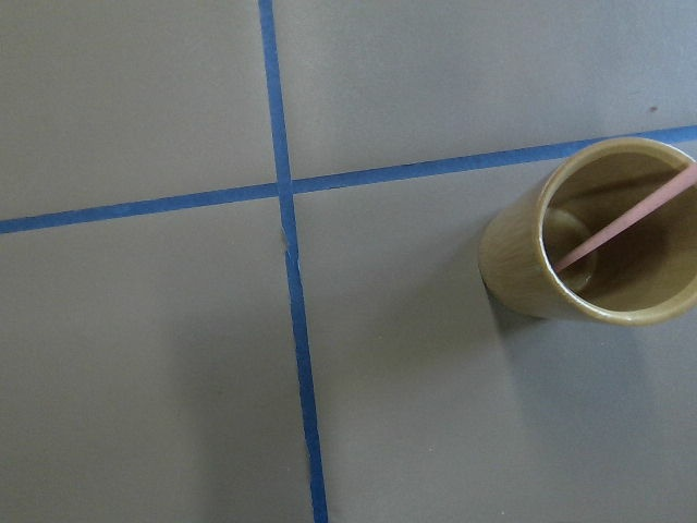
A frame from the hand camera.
Query: Quick one: depth of pixel 76,86? Answer in a sentence.
Result: Looking through the camera, pixel 76,86 is about 37.8 cm away.
Query: camera to pixel 514,167 distance pls
Answer in a sentence.
Result: Seen from the camera, pixel 514,167 lies at a depth of 35.3 cm.
Query: From where this photo was taken, how far away is pixel 246,426? Answer in a sentence.
Result: Along the camera's viewing axis, pixel 246,426 is 35.4 cm out.
Query: What is the distance between the camera and pixel 542,61? Answer in a sentence.
Result: Along the camera's viewing axis, pixel 542,61 is 35.7 cm out.
Query: Need depth of pixel 498,205 from the camera. Answer in a sentence.
Result: Measured from the camera, pixel 498,205 is 35.2 cm away.
Query: Report the depth value at pixel 180,374. Answer in a sentence.
Result: The depth of pixel 180,374 is 35.9 cm.
Query: How far off is pixel 601,137 from whoever took this picture? Answer in a sentence.
Result: Along the camera's viewing axis, pixel 601,137 is 35.1 cm out.
